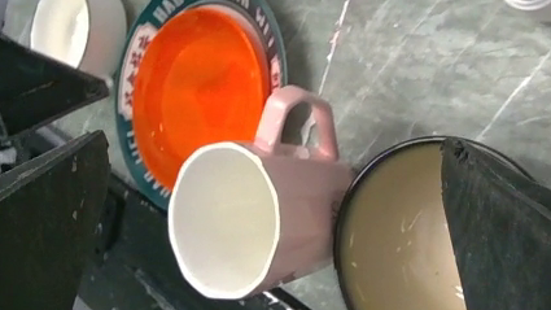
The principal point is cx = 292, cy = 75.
Determine the vector, in metres, from the camera's origin to the pink mug, with components along x right, y down, z forward.
[-0.023, 0.076, 0.334]
